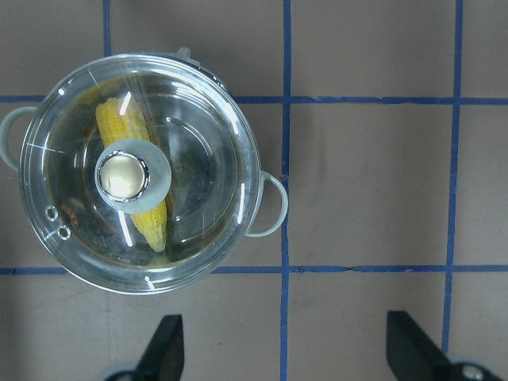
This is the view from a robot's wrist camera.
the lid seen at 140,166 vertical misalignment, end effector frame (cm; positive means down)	-6.1
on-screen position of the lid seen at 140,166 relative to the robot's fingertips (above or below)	above
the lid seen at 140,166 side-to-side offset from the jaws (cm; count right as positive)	-11.0
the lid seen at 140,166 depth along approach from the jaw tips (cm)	16.1
